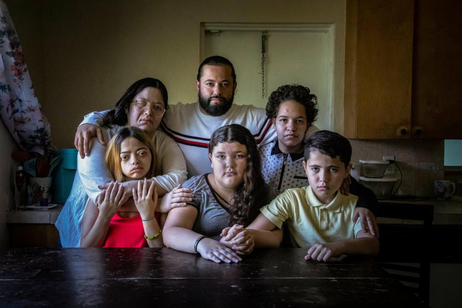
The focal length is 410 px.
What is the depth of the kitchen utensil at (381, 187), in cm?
335.2
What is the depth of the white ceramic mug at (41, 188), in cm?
290.6
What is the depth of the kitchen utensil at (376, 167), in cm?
338.5
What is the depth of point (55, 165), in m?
2.95
